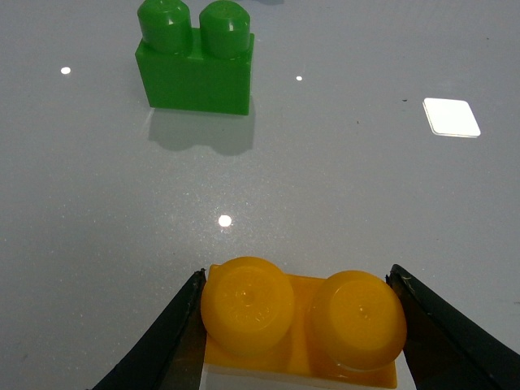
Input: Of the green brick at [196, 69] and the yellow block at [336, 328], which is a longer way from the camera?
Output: The green brick.
